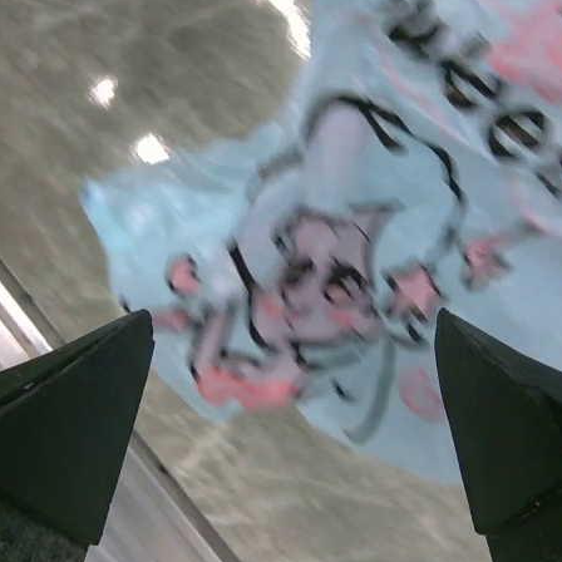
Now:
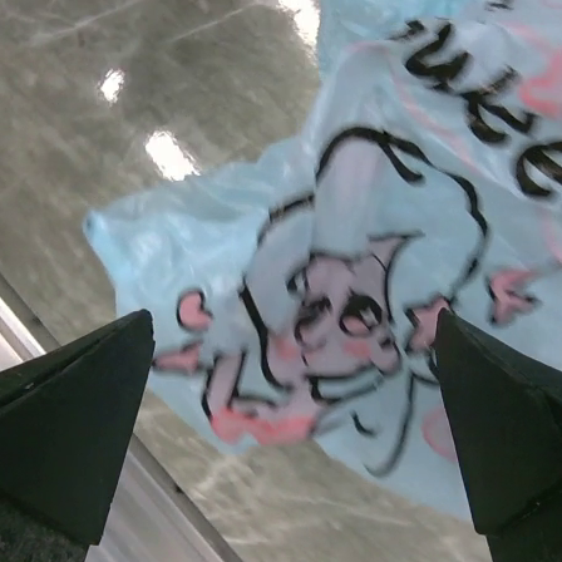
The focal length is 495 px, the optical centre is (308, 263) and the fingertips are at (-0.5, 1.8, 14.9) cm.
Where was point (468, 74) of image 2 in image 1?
[445, 44]
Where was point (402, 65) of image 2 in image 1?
[385, 36]
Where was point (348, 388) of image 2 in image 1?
[330, 354]
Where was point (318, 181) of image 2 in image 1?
[306, 144]
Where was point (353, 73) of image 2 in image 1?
[340, 41]
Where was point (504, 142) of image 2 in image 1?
[477, 110]
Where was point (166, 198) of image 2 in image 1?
[160, 172]
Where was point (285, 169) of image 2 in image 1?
[275, 134]
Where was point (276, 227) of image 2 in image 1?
[267, 187]
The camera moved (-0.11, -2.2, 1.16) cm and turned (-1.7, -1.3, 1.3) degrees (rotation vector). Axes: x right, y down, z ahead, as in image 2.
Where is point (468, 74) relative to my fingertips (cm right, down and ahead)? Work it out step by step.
Same point in image 1: (445, 44)
Lens distortion: small
With the camera's turn undone = (445, 44) rotated by (1.7, 1.3, -1.3) degrees = (454, 21)
Parallax in y = 21 - 74 = -53 px
Pixels from centre = 21 - 263 = -242 px
Depth = (focal length * move down - pixels from centre * move ahead) / parallax = (495 * (-2.2) - (-242) * 1.16) / (-53) = (-1089 - (-280.72)) / (-53) = -808.28 / (-53) = 15.3 cm
Right of the camera = (x - centre x) * depth / focal length = (468 - 308) * 15.3 / 495 = 4.9 cm
Down from the camera = (y - centre y) * depth / focal length = (74 - 263) * 15.3 / 495 = -5.8 cm
Offset = (right, down, depth) - fingertips = (4.9, -5.8, 15.3) - (-0.5, 1.8, 14.9) = (5.4, -7.6, 0.4) cm
Between the fingers? no
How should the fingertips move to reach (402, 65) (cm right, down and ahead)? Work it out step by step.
Same point in image 1: (385, 36)
Lens distortion: small
With the camera's turn undone = (385, 36) rotated by (1.7, 1.3, -1.3) degrees = (392, 15)
Parallax in y = 15 - 65 = -50 px
Pixels from centre = 15 - 263 = -248 px
Depth = (focal length * move down - pixels from centre * move ahead) / parallax = (495 * (-2.2) - (-248) * 1.16) / (-50) = (-1089 - (-287.68)) / (-50) = -801.32 / (-50) = 16.0 cm
Right of the camera = (x - centre x) * depth / focal length = (402 - 308) * 16.0 / 495 = 3.0 cm
Down from the camera = (y - centre y) * depth / focal length = (65 - 263) * 16.0 / 495 = -6.4 cm
Offset = (right, down, depth) - fingertips = (3.0, -6.4, 16.0) - (-0.5, 1.8, 14.9) = (3.5, -8.2, 1.1) cm
Between the fingers? no
